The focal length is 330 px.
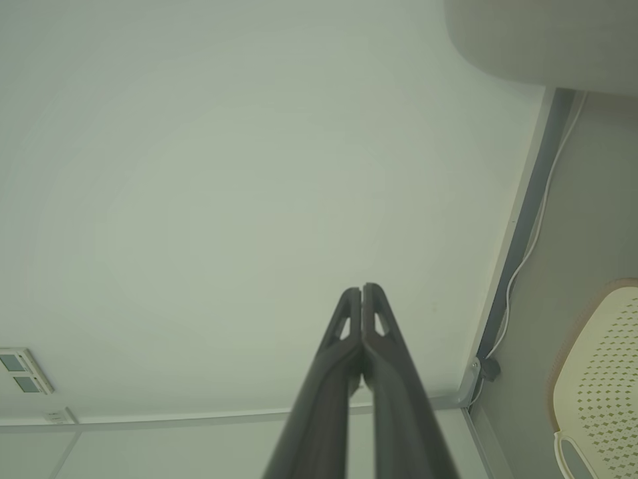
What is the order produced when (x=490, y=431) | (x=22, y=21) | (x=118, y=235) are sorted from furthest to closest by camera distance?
(x=490, y=431)
(x=118, y=235)
(x=22, y=21)

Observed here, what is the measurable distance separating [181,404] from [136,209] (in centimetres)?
63.2

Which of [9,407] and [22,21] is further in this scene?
[9,407]

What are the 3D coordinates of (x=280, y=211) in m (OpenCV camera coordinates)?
(-0.087, -0.063, 0.753)

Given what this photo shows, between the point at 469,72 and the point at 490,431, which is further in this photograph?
the point at 490,431

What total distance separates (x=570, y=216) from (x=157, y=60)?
85.6 centimetres

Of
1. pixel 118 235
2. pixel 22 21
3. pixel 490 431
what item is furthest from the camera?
pixel 490 431

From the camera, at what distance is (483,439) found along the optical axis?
3.038 feet

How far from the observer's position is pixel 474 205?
758 millimetres

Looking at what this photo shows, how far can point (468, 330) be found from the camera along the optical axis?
93.0 cm

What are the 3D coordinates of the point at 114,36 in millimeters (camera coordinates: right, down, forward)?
(-346, -344, 605)

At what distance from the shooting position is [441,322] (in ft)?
2.998

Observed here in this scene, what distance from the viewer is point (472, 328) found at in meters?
0.928

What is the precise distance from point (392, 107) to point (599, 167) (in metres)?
0.416

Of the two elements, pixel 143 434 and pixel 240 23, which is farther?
pixel 143 434

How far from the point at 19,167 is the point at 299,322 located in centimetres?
67.7

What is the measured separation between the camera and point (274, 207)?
0.750 m

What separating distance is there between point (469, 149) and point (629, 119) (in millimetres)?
284

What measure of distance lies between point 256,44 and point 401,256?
53.8 centimetres

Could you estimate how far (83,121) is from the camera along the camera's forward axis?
0.667m

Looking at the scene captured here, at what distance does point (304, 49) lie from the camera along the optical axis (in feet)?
2.032

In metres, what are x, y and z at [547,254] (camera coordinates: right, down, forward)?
(0.533, 0.032, 0.706)

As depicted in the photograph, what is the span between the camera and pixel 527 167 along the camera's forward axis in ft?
2.328
